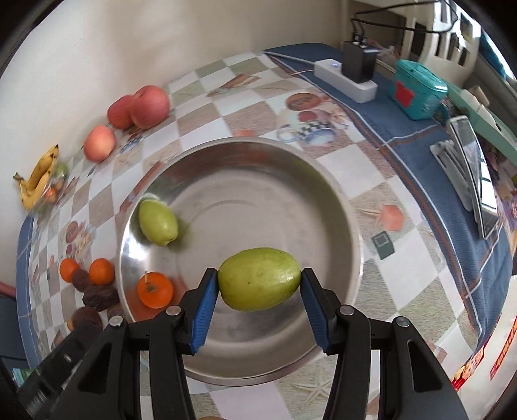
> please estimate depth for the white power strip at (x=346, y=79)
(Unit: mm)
227 millimetres
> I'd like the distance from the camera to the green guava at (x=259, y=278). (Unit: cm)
10.1 centimetres
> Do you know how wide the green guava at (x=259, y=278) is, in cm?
4.8 centimetres
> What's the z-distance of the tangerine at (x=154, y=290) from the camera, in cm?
15.4 centimetres
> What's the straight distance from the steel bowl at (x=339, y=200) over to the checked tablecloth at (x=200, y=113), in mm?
239 millimetres
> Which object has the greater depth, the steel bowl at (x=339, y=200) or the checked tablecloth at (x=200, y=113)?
the checked tablecloth
